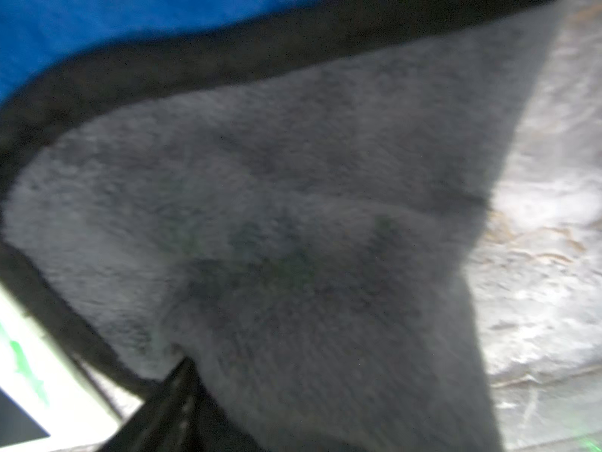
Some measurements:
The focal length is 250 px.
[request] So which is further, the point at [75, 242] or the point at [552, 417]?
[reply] point at [552, 417]
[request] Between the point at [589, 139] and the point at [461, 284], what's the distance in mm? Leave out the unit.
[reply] 47
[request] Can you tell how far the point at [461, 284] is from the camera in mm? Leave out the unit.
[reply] 81
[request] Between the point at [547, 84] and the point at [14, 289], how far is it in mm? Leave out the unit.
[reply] 156
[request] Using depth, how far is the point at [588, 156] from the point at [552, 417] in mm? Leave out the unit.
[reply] 108
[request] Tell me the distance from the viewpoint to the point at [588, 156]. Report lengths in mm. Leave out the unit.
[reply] 69
